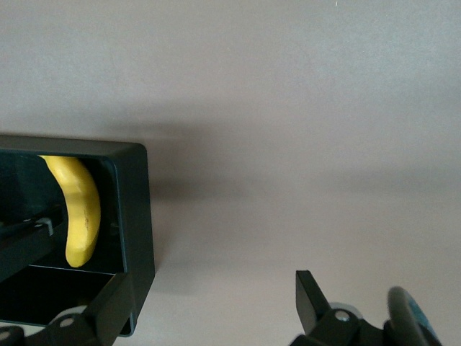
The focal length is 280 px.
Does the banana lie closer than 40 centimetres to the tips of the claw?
Yes.
